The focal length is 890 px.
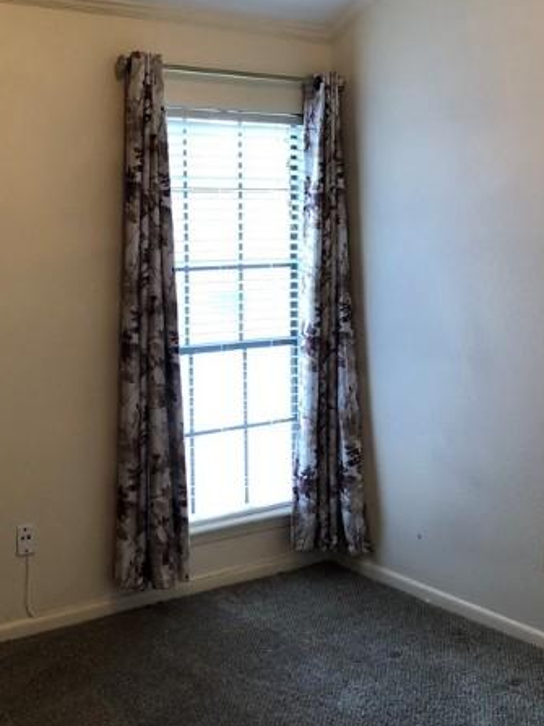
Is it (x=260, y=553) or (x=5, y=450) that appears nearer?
(x=5, y=450)

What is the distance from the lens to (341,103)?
3745 millimetres

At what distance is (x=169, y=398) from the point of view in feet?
11.0

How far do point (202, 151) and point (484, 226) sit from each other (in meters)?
1.13

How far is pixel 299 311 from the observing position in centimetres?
378

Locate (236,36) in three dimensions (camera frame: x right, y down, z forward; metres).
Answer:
(-0.14, -1.33, 3.55)

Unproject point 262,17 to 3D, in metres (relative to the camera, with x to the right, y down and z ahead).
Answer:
(-0.04, -1.41, 3.55)

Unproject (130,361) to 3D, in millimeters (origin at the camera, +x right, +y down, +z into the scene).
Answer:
(-521, -7, 3263)

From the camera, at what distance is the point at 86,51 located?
10.4 feet

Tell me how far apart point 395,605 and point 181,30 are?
2.40 metres

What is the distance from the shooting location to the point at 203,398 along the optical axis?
144 inches

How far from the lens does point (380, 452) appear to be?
3.79 m

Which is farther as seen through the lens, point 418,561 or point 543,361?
point 418,561

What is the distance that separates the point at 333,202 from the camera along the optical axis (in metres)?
3.68

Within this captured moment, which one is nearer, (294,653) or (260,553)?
(294,653)

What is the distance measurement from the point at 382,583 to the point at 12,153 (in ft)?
7.46

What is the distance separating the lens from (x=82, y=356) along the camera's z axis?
330 cm

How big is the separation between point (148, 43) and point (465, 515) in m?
2.16

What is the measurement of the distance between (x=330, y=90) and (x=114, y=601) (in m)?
2.23

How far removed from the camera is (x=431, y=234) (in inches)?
135

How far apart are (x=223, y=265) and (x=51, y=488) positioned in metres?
1.11
